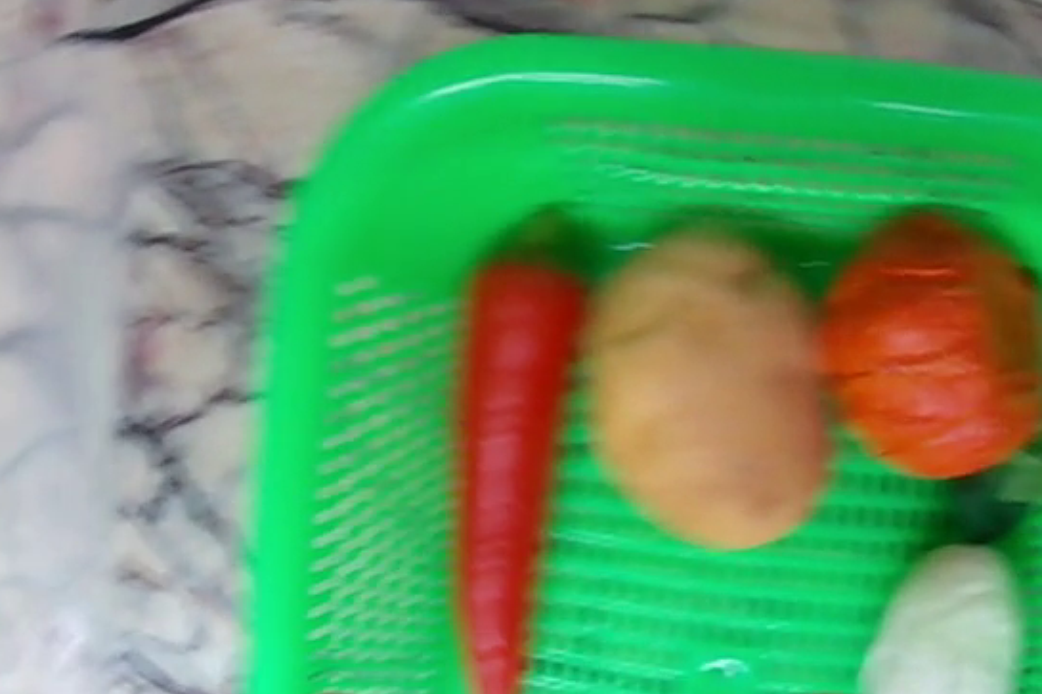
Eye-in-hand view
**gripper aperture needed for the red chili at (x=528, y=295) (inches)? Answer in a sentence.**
The true width of the red chili at (x=528, y=295) is 1.2 in.

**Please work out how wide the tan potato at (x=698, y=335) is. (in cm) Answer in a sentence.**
In reality, the tan potato at (x=698, y=335) is 6.5 cm wide.

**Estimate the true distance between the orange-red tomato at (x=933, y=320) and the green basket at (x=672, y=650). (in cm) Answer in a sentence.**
The 3D distance between the orange-red tomato at (x=933, y=320) and the green basket at (x=672, y=650) comes to 15.3 cm.

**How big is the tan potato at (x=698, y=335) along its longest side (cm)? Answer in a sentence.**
At full length, the tan potato at (x=698, y=335) measures close to 9.3 cm.

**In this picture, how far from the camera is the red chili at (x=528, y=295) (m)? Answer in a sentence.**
The red chili at (x=528, y=295) lies at roughly 0.260 m from the camera.

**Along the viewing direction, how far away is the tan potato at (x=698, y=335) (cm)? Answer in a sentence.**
The range from the camera to the tan potato at (x=698, y=335) is 22.3 cm.

